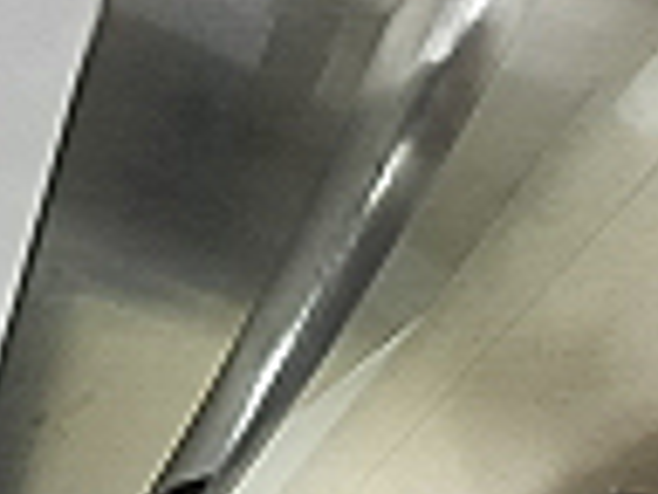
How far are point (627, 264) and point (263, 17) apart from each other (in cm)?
79.0

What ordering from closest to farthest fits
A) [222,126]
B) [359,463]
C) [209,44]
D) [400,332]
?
[209,44] < [222,126] < [400,332] < [359,463]

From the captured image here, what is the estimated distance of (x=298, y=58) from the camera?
200 millimetres

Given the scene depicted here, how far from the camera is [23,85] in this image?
0.411 feet

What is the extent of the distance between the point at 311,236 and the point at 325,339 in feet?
0.106

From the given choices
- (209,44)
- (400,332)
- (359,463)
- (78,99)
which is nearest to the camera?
(78,99)

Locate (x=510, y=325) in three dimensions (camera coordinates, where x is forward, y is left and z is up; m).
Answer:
(0.951, -0.276, -0.120)

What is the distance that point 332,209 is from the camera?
165mm

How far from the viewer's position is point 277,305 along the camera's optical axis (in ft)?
0.583

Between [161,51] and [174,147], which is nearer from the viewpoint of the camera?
[161,51]

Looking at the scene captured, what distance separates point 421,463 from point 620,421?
1.166ft

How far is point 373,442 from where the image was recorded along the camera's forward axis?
1158mm

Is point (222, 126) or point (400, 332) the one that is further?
point (400, 332)

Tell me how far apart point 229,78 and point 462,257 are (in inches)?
30.43

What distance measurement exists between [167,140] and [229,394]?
7.9cm

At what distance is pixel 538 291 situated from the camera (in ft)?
3.000

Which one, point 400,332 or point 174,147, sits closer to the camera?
point 174,147

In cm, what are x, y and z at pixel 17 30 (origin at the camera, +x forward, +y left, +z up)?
(11.5, 5.9, 4.1)

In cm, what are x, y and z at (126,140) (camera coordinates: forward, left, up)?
(17.0, 5.6, 3.0)

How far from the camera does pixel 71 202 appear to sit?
0.552 ft

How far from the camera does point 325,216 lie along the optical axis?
167mm

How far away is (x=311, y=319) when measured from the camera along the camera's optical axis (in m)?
0.175

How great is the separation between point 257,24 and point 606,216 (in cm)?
77.2
